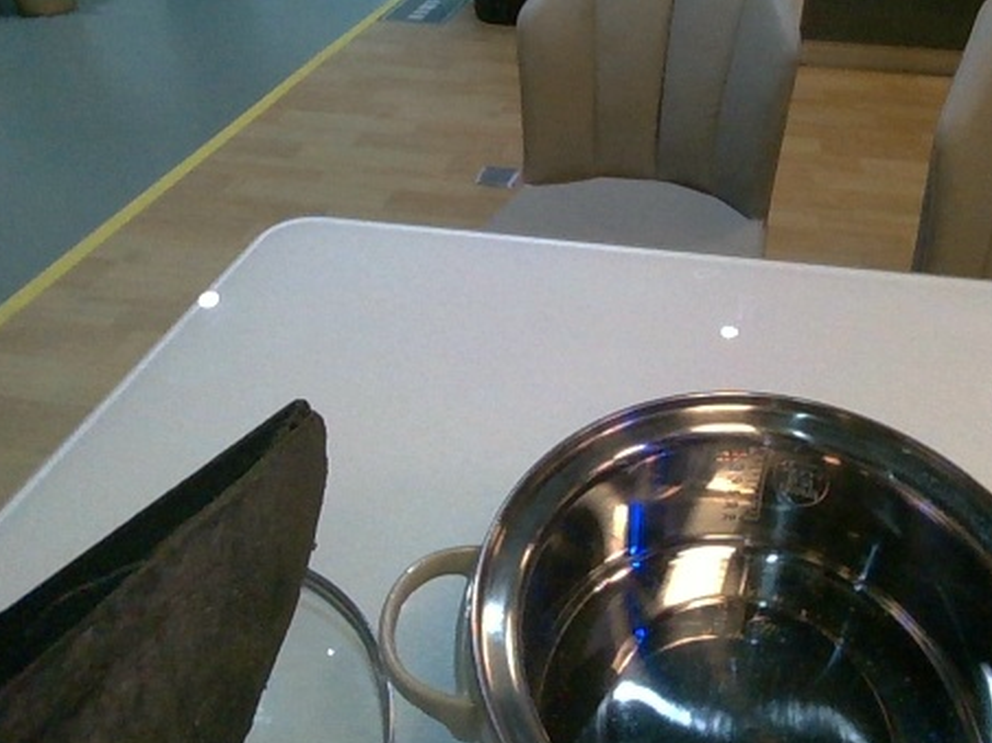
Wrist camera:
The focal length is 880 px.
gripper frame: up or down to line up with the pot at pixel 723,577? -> down
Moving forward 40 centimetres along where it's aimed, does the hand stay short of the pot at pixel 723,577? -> Nope.
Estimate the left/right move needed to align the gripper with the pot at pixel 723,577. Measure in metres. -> 0.051 to the right
